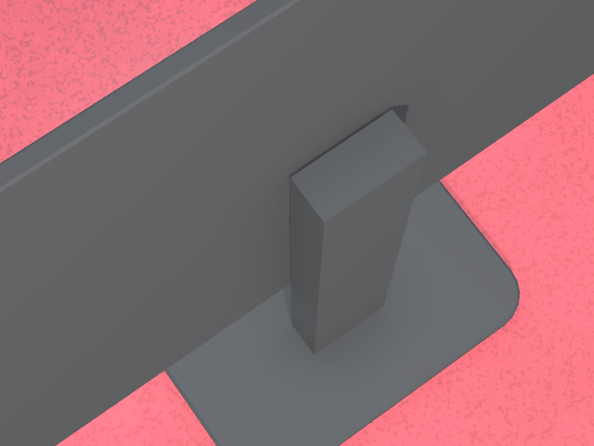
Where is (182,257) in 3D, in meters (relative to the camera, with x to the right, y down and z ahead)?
(-0.050, 0.015, 0.532)

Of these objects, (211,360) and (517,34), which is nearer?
(517,34)

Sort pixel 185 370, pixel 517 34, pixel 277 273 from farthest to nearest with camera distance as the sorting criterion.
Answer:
pixel 185 370, pixel 277 273, pixel 517 34

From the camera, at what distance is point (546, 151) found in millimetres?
832

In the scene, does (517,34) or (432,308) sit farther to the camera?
(432,308)

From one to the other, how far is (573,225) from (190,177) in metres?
0.423

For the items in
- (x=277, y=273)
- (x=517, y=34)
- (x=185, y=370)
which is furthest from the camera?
(x=185, y=370)

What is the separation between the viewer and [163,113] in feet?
1.291

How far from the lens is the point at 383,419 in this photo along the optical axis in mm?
776

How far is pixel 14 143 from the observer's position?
2.733 ft

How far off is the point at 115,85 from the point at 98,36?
40 mm

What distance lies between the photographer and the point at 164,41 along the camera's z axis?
2.812ft

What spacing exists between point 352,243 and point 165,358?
0.449 feet

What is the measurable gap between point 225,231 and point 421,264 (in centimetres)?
28.2

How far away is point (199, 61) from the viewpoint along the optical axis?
0.379m

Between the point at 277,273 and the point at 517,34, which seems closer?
the point at 517,34

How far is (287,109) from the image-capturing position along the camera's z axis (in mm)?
461

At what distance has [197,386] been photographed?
77.2 centimetres

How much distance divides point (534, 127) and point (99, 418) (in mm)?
349

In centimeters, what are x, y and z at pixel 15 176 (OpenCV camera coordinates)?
(-8.4, -1.4, 36.7)

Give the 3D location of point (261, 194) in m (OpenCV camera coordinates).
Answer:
(-0.015, -0.012, 0.527)

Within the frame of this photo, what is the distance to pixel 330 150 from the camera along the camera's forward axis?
1.744ft

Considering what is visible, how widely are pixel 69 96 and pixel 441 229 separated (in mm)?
271
